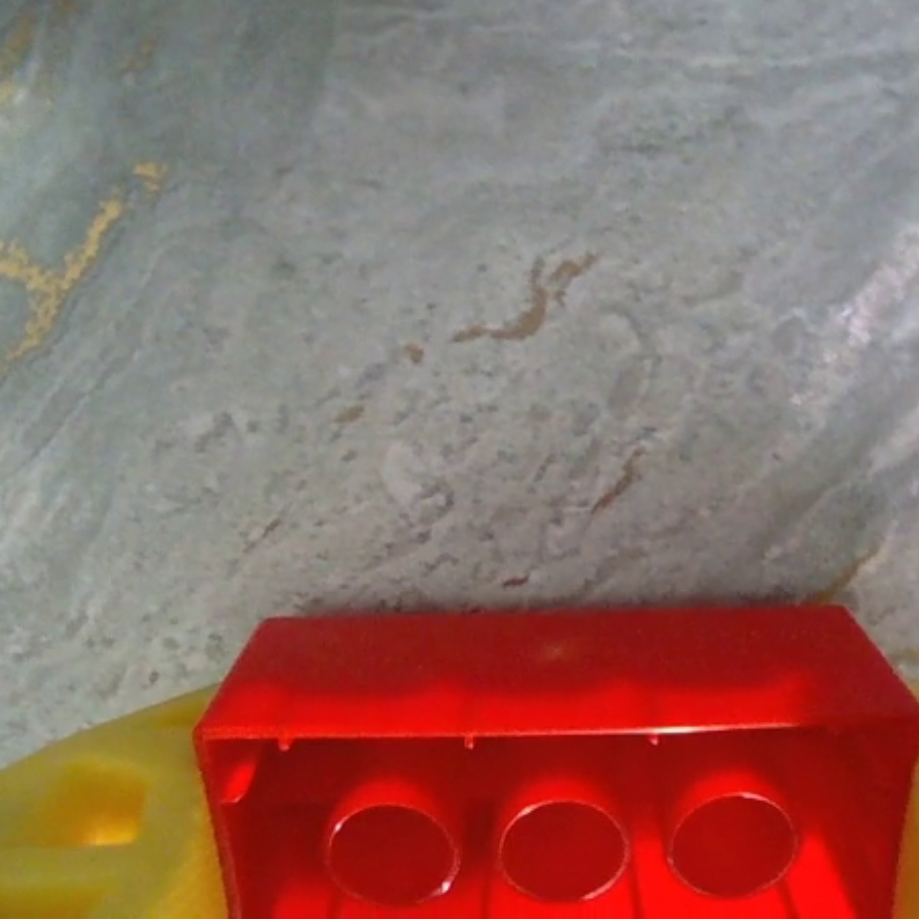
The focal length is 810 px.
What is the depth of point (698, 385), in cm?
8.5
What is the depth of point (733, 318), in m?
0.083
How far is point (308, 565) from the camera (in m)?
0.090
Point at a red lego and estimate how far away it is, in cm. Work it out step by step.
Position in the image: (619, 764)
Opposite edges: (201, 763), (913, 763)
Size in the image = 913 − 201 = 712 px
Real size ≈ 6.3 cm
Depth = focal length × real size / size in the image = 810 × 6.3 / 712 = 7.2 cm
